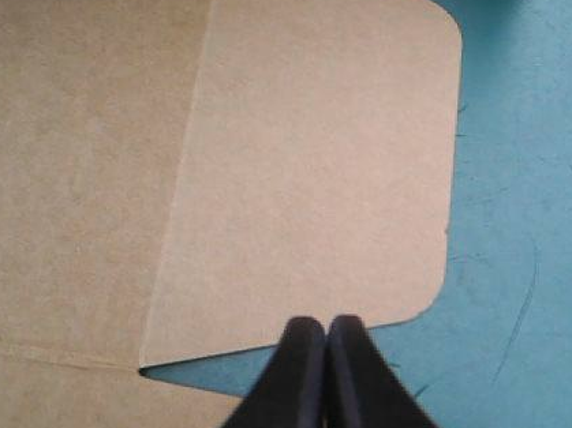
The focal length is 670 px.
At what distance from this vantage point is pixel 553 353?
0.22 m

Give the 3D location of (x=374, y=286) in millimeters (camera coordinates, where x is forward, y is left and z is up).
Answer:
(232, -31, -25)

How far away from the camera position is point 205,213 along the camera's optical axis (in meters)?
0.24

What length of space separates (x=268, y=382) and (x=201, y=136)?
0.17 metres

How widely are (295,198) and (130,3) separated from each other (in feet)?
0.34

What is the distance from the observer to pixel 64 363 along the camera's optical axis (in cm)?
23.0

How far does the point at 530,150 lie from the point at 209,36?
0.13 meters

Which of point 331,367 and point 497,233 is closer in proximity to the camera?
point 331,367

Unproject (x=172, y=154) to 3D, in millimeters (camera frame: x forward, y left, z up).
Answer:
(249, 42, 22)

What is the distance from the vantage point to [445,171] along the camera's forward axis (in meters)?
0.24

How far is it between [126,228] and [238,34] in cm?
8.6

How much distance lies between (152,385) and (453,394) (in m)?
0.10

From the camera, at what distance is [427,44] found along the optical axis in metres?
0.26

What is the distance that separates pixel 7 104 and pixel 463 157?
0.562 ft

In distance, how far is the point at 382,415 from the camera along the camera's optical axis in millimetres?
86

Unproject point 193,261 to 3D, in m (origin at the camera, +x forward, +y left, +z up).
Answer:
(0.238, 0.032, -0.016)

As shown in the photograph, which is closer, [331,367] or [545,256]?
[331,367]

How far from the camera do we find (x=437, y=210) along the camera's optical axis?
23.8cm

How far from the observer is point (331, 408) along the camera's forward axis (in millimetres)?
101

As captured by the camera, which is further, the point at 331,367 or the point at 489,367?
the point at 489,367

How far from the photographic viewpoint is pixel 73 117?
0.837ft
